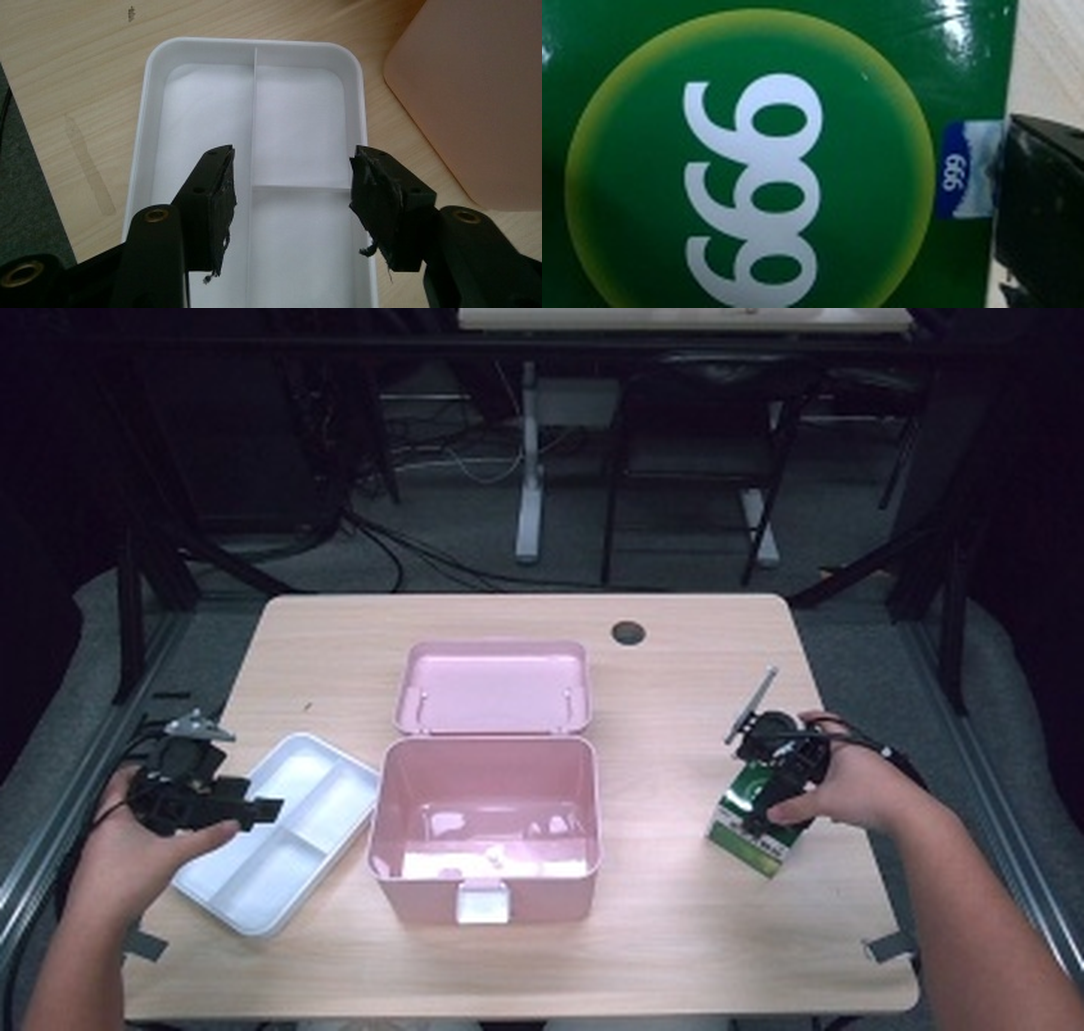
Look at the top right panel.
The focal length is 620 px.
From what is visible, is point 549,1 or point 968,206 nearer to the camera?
point 549,1

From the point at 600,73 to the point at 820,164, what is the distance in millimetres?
30

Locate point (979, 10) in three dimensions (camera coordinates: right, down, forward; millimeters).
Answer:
(20, -18, 80)

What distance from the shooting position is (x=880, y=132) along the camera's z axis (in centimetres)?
8.1

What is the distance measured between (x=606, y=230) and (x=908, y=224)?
0.128 ft

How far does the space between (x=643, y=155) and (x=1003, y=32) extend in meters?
0.05

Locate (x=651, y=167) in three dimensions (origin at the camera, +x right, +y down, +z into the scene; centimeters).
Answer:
(-2.0, 0.2, 7.5)

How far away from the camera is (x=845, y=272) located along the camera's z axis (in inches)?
3.35

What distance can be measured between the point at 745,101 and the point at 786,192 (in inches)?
0.51

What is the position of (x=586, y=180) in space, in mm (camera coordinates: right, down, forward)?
(-28, 4, 74)

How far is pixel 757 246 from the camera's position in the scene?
8.1 centimetres

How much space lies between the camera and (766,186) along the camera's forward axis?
79 mm

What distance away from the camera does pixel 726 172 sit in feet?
0.26

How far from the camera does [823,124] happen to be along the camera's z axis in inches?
3.11

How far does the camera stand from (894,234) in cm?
8.6

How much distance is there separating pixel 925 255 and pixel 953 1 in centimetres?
3.3

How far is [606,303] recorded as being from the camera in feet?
0.26

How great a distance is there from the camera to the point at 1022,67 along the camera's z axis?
0.18 meters
